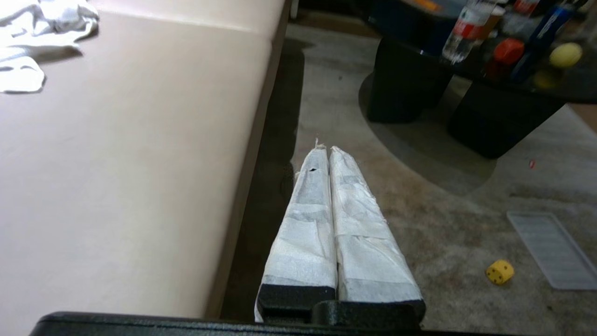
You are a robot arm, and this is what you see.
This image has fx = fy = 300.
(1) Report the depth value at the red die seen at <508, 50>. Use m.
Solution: 0.816 metres
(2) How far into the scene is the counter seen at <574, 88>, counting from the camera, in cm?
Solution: 79.5 centimetres
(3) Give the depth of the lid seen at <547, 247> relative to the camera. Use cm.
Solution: 97.1 centimetres
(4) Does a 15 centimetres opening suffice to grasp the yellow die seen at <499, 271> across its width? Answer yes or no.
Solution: Yes
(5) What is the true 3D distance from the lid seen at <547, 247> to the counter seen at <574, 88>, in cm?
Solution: 50.5 centimetres
